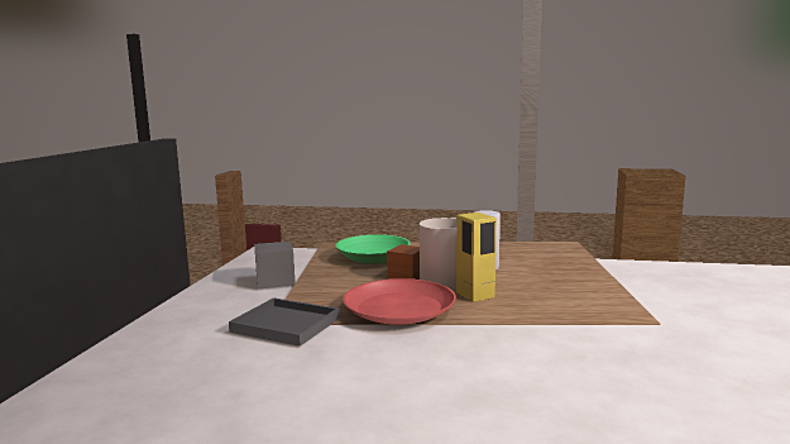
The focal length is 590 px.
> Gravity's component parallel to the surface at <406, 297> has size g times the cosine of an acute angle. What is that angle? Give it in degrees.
89
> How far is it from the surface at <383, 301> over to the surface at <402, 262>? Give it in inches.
4
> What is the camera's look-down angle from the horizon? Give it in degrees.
13
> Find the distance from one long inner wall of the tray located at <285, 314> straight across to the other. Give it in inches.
3
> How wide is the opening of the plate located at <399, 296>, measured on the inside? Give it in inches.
5
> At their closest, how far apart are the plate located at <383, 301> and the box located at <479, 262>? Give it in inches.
1
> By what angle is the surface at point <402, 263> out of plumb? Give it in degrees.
0
